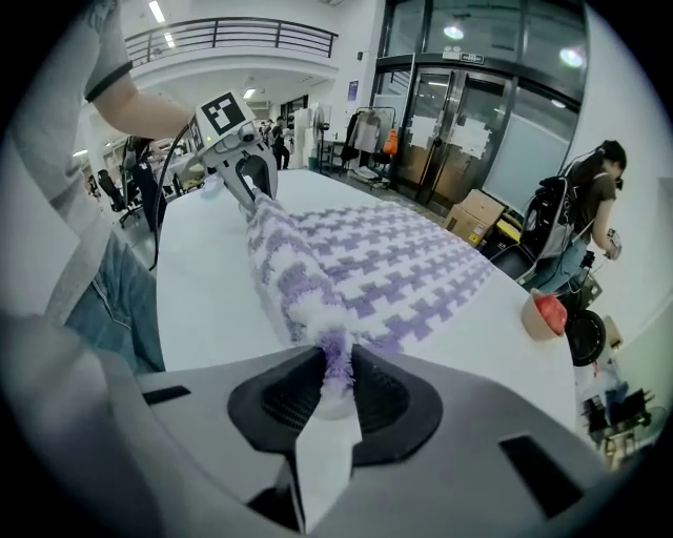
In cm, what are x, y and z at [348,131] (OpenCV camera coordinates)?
(21.0, -290.0, 282.2)

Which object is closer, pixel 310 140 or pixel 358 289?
pixel 358 289

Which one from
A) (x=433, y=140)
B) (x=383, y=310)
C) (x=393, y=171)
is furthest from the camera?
(x=393, y=171)

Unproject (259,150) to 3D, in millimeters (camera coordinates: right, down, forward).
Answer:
(-138, -201, 223)

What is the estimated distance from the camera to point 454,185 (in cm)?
220.9

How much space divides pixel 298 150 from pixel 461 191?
446.0 centimetres

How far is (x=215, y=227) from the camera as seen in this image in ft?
0.94

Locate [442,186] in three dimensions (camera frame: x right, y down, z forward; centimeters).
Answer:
(186.1, -144.4, 240.0)

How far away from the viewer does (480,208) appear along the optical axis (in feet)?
5.18

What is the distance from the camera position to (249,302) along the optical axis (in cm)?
18.4

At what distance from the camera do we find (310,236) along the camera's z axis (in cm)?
28.4

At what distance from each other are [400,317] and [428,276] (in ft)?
0.35

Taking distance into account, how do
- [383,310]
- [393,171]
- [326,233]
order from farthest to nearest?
1. [393,171]
2. [326,233]
3. [383,310]

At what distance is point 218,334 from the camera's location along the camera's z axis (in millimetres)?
148

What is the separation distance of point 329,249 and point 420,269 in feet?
0.53

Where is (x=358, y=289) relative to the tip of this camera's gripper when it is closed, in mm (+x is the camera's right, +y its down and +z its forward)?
(33, -22, 107)

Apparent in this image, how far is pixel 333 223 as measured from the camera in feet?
1.08

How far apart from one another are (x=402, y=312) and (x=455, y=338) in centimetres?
8.5

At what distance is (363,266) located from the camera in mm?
247

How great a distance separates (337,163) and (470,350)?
4.56m

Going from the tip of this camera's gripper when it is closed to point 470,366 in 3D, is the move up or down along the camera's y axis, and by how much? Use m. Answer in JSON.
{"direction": "down", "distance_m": 0.074}

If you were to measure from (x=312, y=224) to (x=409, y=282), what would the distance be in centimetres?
21.3

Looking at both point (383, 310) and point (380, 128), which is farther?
point (380, 128)

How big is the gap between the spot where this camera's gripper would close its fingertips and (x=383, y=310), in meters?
0.11

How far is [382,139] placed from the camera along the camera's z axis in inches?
110.23

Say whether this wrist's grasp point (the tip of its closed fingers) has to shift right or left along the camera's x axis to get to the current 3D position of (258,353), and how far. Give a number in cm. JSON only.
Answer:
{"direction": "left", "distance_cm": 7.7}

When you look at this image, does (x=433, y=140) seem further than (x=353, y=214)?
Yes
